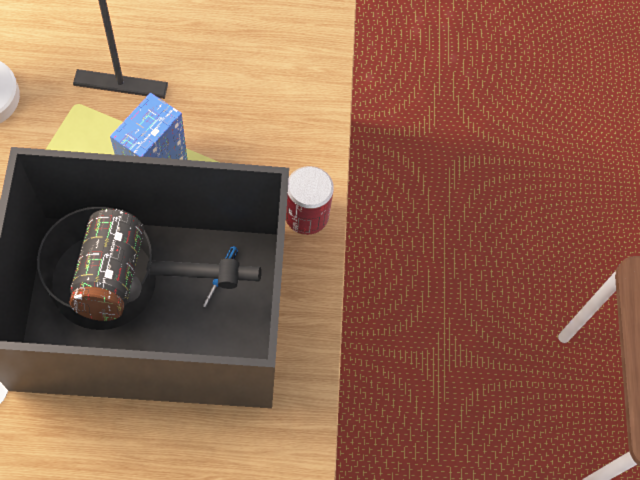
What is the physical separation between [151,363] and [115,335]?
0.236m

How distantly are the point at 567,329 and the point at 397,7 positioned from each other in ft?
3.466

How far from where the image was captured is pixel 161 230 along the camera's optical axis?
161.6cm

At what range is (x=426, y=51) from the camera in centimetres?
277.7

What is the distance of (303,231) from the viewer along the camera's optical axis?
1.617 metres

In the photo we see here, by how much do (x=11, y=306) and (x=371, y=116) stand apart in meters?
1.437

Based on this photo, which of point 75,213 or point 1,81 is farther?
point 1,81

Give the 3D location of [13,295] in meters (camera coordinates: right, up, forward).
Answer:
(-0.449, -0.081, 1.450)

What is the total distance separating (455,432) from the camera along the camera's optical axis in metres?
2.343

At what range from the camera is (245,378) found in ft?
4.483

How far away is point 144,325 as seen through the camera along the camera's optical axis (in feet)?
5.081

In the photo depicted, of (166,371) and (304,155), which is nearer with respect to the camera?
(166,371)

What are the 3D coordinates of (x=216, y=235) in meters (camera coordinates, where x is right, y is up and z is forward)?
(-0.169, 0.007, 1.618)

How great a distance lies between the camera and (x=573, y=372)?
2422 mm

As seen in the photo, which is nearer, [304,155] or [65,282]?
[65,282]

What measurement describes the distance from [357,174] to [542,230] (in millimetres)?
503

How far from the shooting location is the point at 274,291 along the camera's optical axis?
135.4 centimetres

